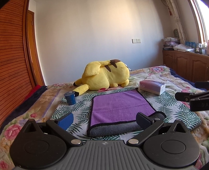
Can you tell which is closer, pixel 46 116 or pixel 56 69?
pixel 46 116

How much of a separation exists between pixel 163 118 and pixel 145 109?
4.08 inches

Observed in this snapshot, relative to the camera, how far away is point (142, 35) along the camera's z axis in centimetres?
150.1

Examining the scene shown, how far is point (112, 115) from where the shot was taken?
15.46 inches

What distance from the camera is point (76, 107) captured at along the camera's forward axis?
506mm

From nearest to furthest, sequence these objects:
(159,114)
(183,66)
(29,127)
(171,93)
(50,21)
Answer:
(29,127)
(159,114)
(171,93)
(183,66)
(50,21)

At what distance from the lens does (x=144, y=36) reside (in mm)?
1511

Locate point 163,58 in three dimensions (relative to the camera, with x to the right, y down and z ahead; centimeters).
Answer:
(117.8, -65.8, 164.2)

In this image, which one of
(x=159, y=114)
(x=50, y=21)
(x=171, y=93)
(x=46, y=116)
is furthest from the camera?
(x=50, y=21)

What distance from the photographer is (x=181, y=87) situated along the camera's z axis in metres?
0.57

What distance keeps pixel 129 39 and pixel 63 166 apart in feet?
6.00

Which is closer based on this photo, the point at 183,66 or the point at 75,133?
the point at 75,133

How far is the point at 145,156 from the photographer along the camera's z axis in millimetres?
44

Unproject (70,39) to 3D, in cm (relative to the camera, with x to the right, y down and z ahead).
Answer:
(-61.2, -90.0, 145.8)

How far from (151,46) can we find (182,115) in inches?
66.39

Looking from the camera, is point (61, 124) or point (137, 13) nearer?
point (61, 124)

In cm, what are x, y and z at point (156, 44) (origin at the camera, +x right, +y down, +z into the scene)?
(100.1, -91.1, 156.3)

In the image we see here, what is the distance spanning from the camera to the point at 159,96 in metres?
0.48

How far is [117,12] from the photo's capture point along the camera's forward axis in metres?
1.32

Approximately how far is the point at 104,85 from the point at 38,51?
5.483ft

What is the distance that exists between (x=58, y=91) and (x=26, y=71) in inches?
15.13

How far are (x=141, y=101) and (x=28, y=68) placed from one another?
3.105 feet

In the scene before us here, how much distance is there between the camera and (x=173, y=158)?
0.04 meters
